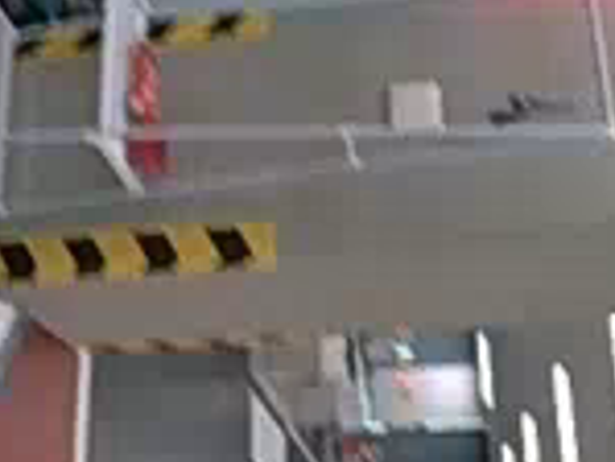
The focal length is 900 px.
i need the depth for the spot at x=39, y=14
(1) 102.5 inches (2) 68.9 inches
(1) 102.5 inches
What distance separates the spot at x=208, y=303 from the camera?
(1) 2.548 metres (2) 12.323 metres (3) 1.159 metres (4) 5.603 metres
(1) 2.548 metres
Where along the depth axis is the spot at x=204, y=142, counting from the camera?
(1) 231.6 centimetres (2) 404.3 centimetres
(1) 231.6 centimetres
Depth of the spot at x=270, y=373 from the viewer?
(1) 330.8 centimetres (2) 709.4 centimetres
(2) 709.4 centimetres
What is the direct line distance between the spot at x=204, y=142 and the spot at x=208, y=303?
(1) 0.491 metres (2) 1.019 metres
(1) 0.491 metres
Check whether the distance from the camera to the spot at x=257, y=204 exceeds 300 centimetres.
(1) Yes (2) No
(2) No
